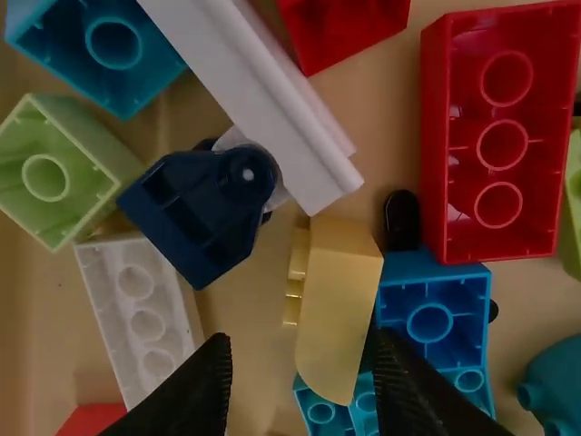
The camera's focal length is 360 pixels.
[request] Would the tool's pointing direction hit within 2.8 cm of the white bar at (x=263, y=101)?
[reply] no
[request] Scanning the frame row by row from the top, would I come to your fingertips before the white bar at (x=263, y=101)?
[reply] no
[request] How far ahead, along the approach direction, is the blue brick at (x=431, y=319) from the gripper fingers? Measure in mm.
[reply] about 17 mm
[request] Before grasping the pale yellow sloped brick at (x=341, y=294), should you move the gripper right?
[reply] yes
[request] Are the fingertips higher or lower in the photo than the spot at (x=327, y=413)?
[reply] higher
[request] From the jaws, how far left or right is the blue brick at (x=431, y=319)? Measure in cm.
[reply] right 4.2 cm
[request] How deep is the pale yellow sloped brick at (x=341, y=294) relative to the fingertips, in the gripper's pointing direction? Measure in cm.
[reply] about 1.1 cm
